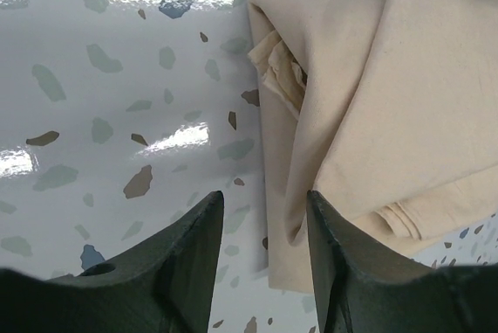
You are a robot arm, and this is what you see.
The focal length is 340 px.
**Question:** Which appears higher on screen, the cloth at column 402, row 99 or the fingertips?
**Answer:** the cloth at column 402, row 99

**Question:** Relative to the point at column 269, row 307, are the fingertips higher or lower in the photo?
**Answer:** higher

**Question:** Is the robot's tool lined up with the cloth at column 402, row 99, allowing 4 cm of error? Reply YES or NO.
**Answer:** NO

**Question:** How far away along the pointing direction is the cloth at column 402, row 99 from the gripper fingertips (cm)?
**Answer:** 6.5 cm

